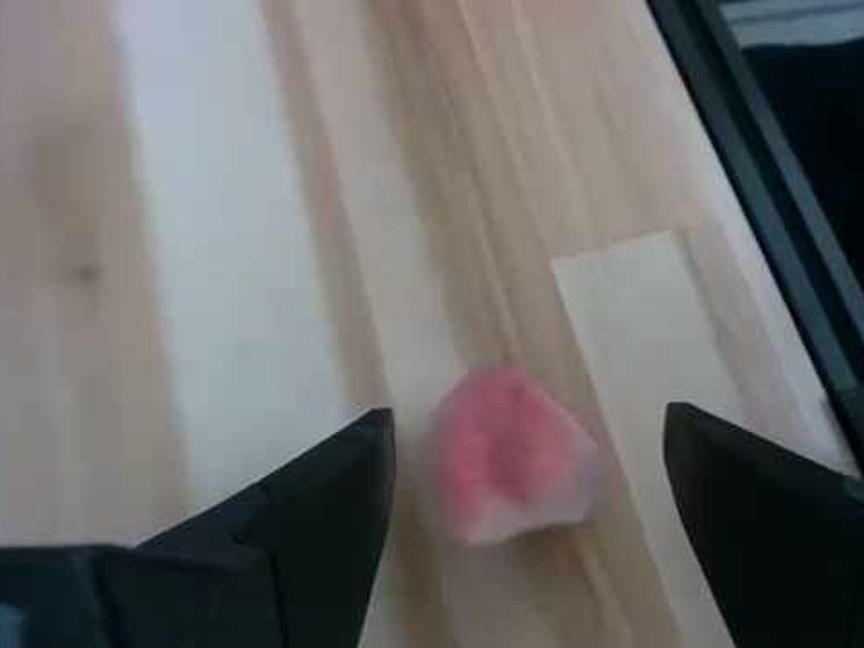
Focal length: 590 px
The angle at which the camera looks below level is 72 deg.
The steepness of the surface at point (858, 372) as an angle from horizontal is 8 deg.
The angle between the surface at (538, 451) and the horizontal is 9 deg.
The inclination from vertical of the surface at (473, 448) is 76 deg.
